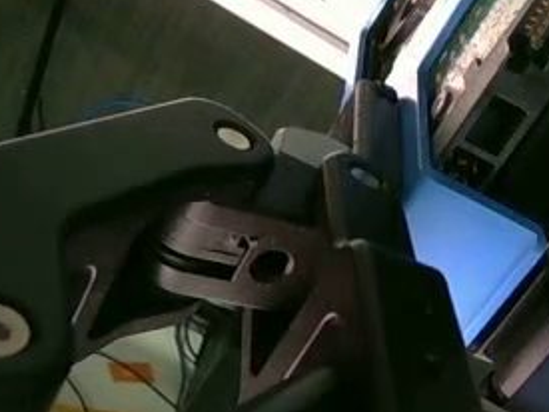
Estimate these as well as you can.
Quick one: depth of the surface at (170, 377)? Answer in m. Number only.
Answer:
1.574
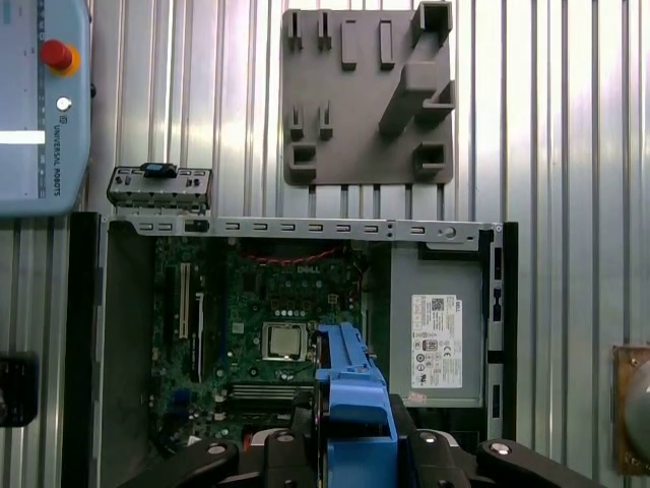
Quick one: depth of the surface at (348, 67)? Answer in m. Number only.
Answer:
0.485
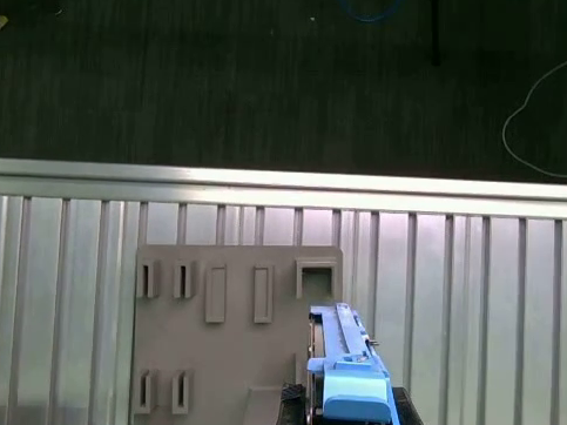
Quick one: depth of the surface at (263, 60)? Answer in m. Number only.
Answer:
1.324
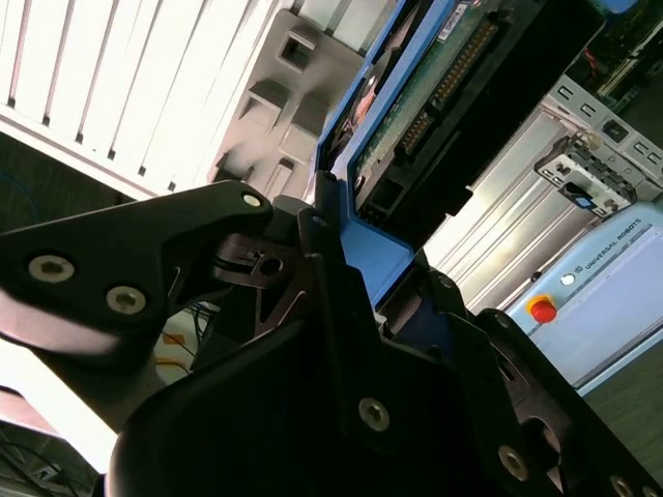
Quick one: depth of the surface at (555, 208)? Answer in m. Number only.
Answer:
0.510
